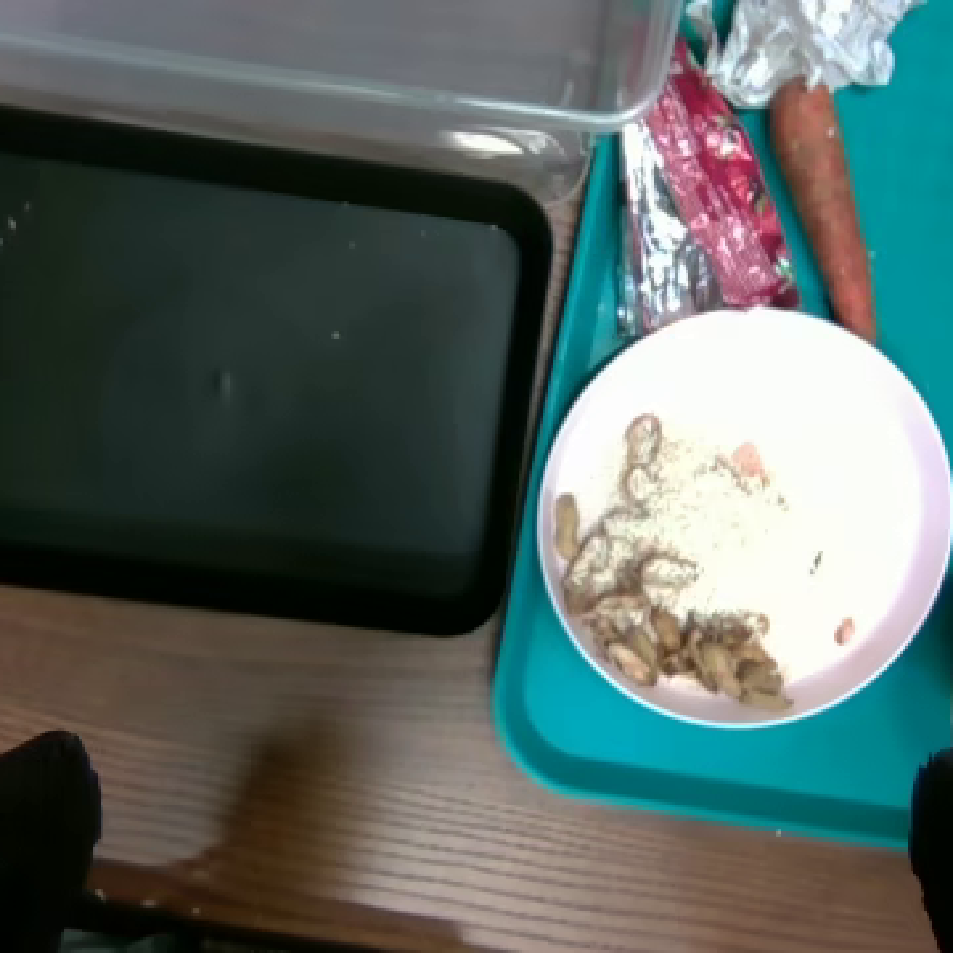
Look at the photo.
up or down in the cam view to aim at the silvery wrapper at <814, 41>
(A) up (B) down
(A) up
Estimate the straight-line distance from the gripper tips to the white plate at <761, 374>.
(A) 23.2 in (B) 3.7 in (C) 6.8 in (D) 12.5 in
(D) 12.5 in
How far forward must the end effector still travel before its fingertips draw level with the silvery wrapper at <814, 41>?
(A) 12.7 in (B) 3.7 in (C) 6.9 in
(A) 12.7 in
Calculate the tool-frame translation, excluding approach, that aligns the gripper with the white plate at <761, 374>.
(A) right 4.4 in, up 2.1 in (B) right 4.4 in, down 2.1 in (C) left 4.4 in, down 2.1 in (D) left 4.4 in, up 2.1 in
(B) right 4.4 in, down 2.1 in
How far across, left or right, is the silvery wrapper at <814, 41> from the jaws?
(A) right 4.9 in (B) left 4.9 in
(A) right 4.9 in
